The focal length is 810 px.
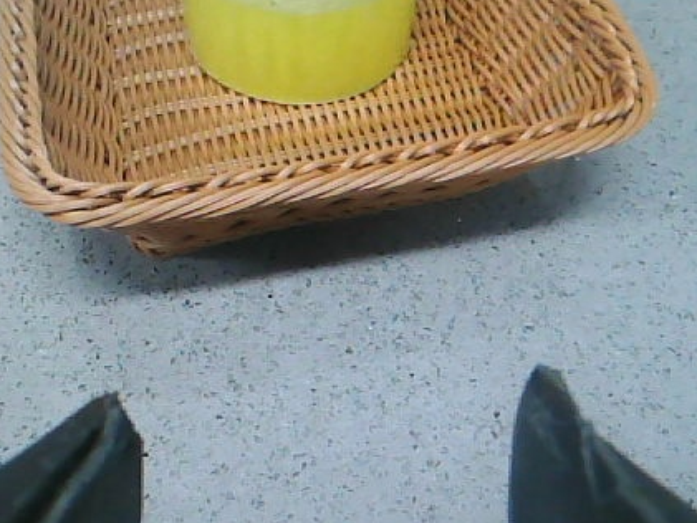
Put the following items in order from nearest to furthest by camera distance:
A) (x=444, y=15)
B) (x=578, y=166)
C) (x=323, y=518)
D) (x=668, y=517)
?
(x=668, y=517)
(x=323, y=518)
(x=578, y=166)
(x=444, y=15)

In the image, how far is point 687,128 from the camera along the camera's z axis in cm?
39.3

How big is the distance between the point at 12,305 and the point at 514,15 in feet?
0.828

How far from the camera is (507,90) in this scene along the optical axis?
375 millimetres

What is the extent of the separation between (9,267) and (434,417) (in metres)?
0.182

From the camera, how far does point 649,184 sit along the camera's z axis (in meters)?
0.371

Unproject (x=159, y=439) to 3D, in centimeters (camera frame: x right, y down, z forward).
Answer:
(-6.8, 6.4, 29.1)

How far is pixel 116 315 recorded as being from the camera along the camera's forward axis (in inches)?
12.62

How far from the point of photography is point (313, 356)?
0.313 metres

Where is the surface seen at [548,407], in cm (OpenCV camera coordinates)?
(2.6, 1.9, 10.7)

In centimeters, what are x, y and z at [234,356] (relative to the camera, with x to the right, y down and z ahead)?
(-4.4, 3.7, 31.1)

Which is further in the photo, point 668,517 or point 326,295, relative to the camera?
point 326,295

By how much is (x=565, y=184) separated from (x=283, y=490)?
0.188m

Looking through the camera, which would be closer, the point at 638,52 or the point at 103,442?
the point at 103,442

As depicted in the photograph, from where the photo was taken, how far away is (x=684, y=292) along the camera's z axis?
33.7 cm

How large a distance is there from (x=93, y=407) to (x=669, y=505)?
0.223 feet

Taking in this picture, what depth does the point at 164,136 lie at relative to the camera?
36.3cm

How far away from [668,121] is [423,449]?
212mm

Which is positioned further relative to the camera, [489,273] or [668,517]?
[489,273]

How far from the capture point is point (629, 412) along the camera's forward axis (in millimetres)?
304

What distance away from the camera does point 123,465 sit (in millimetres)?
99

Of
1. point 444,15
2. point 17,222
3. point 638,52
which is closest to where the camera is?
point 638,52

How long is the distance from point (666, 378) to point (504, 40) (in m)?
0.170
